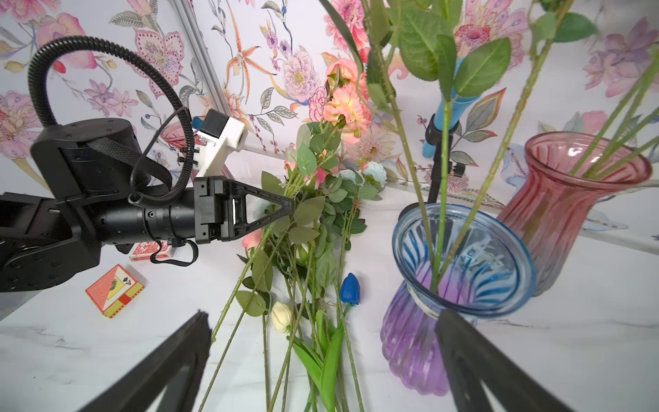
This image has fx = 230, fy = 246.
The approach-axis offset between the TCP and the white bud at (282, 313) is 0.183 meters.
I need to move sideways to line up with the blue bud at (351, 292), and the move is 0.045 meters right.
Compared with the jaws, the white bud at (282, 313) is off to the left.
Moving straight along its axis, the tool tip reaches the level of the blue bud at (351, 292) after 0.203 meters.
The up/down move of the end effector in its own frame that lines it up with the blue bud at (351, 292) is 0.202 meters down.
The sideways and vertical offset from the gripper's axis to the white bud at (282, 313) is 0.063 meters left and 0.224 meters down.
